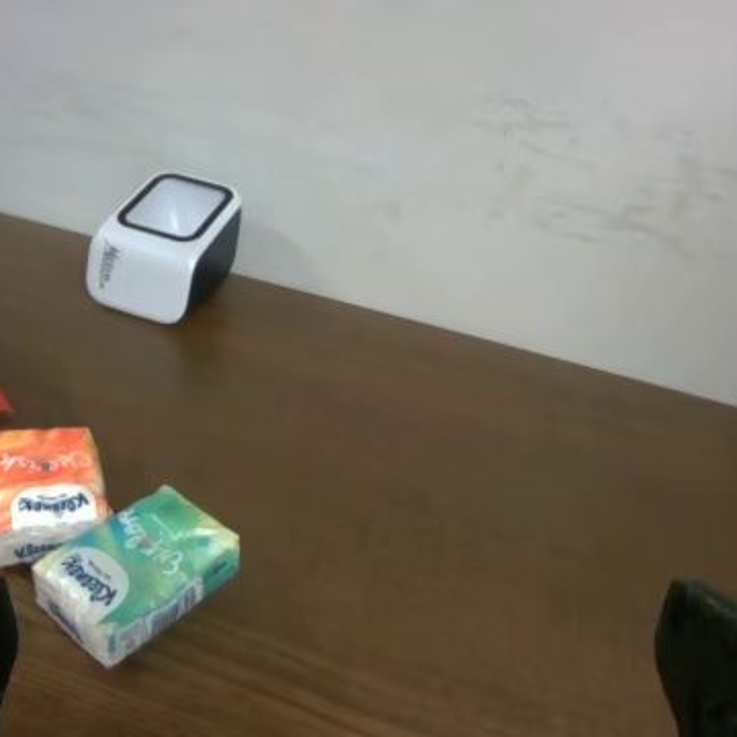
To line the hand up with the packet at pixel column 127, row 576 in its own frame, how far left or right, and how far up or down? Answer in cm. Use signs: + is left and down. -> (8.6, 12.3)
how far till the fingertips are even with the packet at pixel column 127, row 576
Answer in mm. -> 142
